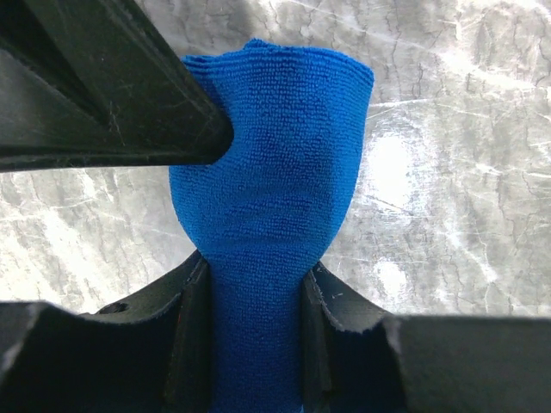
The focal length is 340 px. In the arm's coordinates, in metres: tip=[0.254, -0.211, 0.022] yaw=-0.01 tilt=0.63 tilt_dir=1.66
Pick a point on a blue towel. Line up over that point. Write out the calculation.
Blue towel: pixel (263, 211)
Where the gripper would land: (260, 248)
Gap right in the image: about 0.007 m
Gap up in the image: about 0.029 m
Image right, in the arm's axes = (cos(yaw), sin(yaw)) = (cos(-0.01), sin(-0.01)) = (1.000, -0.010)
Image up, in the arm's axes = (-sin(yaw), cos(yaw)) = (0.010, 1.000)
Move = gap right * image right + gap up * image up = 0.007 * (1.000, -0.010) + 0.029 * (0.010, 1.000) = (0.007, 0.029) m
Goal = tip + move = (0.254, -0.211) + (0.007, 0.029) = (0.261, -0.182) m
Length of the move = sqrt(0.007^2 + 0.029^2) = 0.030 m
Lined up before the move (within 0.02 m)? 0.030 >= 0.02, so no
